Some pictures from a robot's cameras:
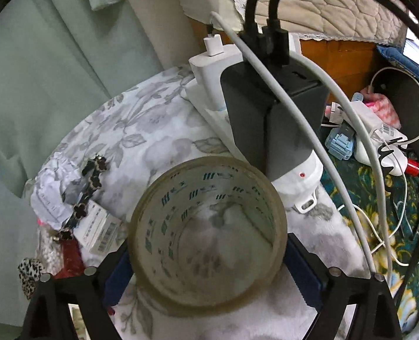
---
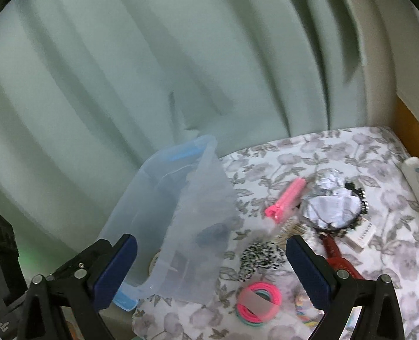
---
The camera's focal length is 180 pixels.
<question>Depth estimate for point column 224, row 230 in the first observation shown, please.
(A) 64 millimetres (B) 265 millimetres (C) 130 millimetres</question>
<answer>(C) 130 millimetres</answer>
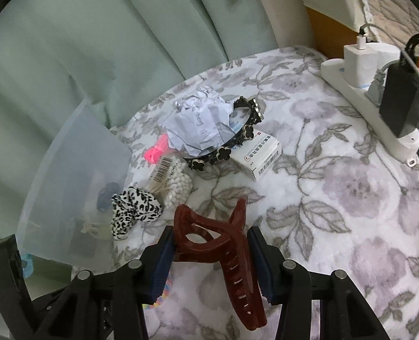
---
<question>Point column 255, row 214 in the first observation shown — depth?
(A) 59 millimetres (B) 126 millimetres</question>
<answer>(B) 126 millimetres</answer>
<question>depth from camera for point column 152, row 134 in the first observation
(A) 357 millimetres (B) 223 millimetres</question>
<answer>(B) 223 millimetres</answer>
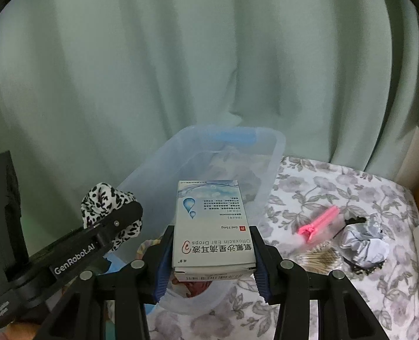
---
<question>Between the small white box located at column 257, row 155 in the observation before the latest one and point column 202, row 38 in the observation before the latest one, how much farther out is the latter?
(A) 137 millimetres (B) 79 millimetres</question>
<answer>(A) 137 millimetres</answer>
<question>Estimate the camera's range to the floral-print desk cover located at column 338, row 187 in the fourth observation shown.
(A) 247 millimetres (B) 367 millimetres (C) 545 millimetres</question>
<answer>(B) 367 millimetres</answer>
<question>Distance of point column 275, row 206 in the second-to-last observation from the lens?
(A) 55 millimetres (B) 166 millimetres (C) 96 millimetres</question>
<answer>(B) 166 millimetres</answer>
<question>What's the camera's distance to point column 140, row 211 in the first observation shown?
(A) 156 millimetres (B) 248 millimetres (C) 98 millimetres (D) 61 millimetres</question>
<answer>(C) 98 millimetres</answer>
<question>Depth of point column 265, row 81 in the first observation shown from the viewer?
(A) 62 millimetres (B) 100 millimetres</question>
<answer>(A) 62 millimetres</answer>
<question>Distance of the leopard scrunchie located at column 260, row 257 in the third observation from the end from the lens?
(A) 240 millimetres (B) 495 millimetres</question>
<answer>(A) 240 millimetres</answer>
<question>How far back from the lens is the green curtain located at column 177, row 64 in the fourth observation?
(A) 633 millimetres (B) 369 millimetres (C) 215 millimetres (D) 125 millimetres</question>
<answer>(B) 369 millimetres</answer>
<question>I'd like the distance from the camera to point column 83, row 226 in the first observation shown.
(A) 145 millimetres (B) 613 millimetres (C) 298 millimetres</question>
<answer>(A) 145 millimetres</answer>
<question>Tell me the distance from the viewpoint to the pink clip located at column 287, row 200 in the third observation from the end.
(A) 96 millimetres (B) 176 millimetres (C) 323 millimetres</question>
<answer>(C) 323 millimetres</answer>
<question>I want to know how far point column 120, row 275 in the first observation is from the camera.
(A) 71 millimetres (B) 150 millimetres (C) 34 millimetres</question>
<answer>(A) 71 millimetres</answer>
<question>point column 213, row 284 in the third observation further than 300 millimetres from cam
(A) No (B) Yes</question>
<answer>(A) No</answer>
